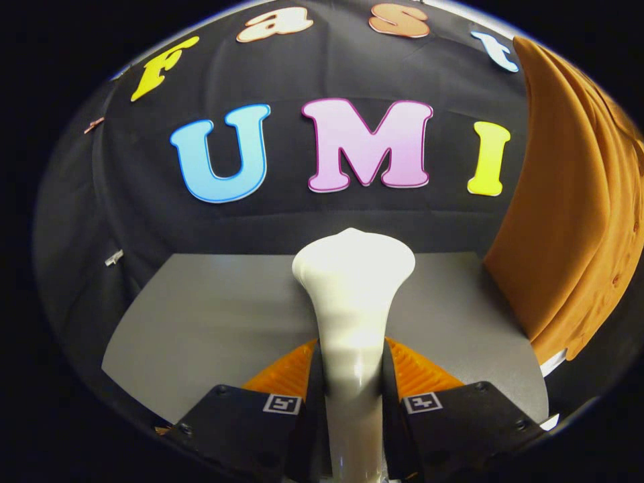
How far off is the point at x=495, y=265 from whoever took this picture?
~20.7 centimetres
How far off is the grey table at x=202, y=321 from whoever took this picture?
~22.1 centimetres
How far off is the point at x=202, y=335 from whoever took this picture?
~20.3 centimetres
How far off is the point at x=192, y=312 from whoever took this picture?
~23.5 centimetres
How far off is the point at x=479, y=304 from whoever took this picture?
~19.2 centimetres
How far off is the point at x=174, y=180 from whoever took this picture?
~60.5 centimetres
